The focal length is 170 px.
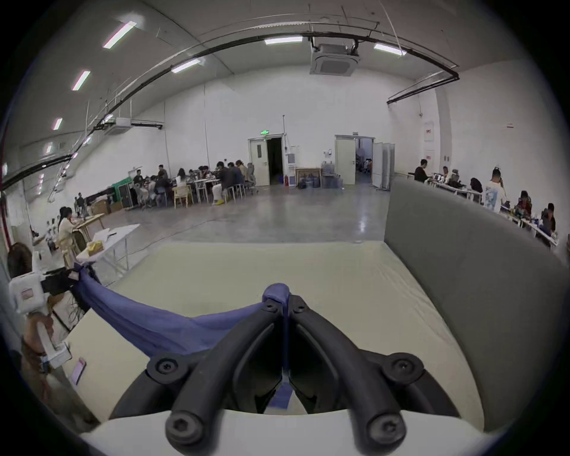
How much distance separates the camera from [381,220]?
306.6 centimetres

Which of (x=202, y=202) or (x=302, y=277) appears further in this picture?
(x=202, y=202)

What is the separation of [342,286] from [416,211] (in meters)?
0.581

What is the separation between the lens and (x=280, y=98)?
18.240 feet

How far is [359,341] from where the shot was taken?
1.645ft

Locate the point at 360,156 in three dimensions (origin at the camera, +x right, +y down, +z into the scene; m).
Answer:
(3.518, -3.350, 6.913)

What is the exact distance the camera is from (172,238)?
2690 millimetres

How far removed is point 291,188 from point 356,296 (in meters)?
6.160

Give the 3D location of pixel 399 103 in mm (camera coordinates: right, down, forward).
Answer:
(5115, -5562, 4982)

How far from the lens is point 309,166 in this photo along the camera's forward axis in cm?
664.8

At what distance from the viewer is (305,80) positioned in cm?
513.9

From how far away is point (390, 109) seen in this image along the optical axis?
520.0 centimetres

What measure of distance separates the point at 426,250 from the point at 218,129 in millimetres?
7913

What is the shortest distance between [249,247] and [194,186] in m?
5.141

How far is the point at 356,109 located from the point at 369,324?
7.696 meters

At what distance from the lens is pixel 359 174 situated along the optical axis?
7426 millimetres

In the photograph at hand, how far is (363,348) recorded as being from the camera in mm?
466

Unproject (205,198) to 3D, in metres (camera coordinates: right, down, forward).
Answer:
(-2.731, -1.043, 5.385)

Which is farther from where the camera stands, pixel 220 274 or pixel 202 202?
pixel 202 202

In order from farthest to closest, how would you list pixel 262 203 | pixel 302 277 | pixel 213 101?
pixel 213 101 > pixel 262 203 > pixel 302 277

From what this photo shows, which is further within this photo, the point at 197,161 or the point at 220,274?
the point at 197,161

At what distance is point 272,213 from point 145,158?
27.858ft

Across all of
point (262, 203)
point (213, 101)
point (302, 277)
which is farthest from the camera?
point (213, 101)
